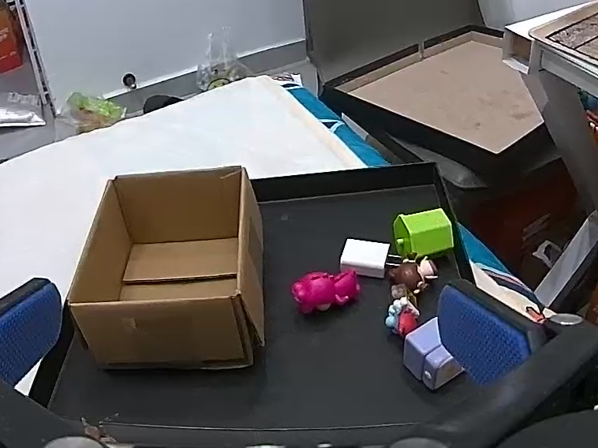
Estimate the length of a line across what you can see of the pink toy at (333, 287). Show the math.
True span ≈ 6.7 cm
Endpoints: (294, 296), (358, 283)
Apparent span = √((358 - 294)² + (296 - 283)²) = 65 px
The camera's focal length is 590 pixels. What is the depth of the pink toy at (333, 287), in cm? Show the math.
Depth = focal length × true span / apparent span = 590 × 6.7 / 65 = 60.8 cm
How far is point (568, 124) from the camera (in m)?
0.63
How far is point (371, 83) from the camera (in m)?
1.04
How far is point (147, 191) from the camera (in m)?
0.66
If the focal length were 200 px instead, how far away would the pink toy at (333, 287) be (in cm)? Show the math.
Depth = focal length × true span / apparent span = 200 × 6.7 / 65 = 20.6 cm
